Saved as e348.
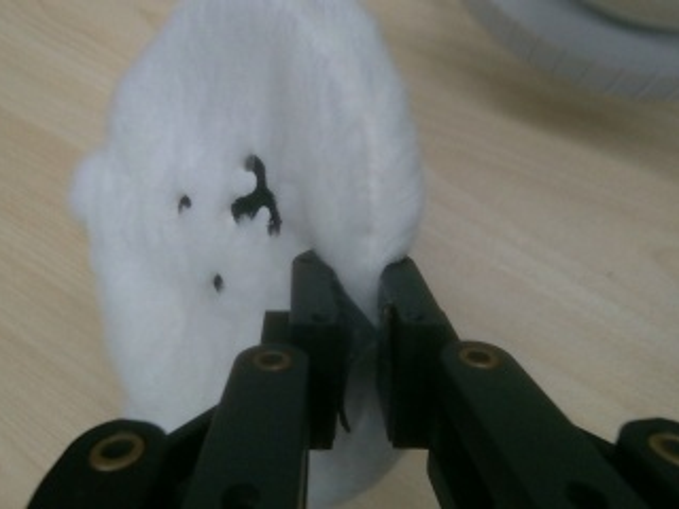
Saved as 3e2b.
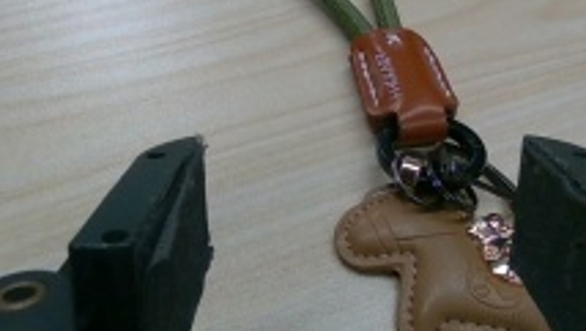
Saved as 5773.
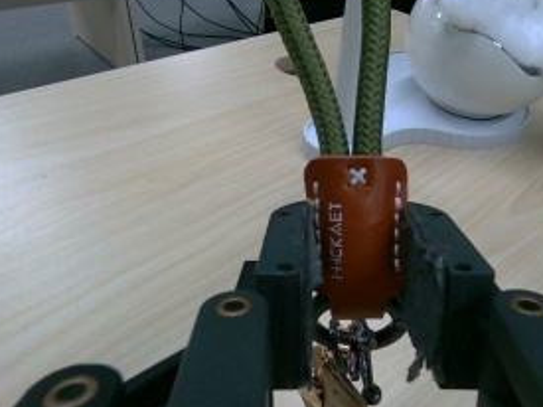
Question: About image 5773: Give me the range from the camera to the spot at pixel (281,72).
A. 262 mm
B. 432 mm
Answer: B

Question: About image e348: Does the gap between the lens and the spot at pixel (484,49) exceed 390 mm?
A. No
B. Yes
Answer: A

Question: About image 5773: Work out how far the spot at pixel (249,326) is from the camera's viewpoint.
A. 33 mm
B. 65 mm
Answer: B

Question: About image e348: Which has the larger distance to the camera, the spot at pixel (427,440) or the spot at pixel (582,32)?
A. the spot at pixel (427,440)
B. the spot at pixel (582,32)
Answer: B

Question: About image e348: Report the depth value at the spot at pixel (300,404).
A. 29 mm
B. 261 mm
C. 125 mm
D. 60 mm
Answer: D

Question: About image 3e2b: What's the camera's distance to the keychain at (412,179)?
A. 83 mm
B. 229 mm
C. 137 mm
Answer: C

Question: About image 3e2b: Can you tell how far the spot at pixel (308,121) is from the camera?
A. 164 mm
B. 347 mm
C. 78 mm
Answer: A

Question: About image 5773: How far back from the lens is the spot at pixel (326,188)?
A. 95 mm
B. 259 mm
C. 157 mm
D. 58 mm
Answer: A

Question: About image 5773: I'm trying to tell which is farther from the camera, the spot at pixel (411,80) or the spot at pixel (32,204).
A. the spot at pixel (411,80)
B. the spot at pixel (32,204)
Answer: A

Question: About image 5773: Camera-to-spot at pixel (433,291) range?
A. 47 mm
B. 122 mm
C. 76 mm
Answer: C

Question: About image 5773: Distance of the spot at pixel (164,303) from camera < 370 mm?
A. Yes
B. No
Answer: A

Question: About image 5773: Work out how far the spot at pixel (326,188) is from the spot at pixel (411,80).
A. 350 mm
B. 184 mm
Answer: A

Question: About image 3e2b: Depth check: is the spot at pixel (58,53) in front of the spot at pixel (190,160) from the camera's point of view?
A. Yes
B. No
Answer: B

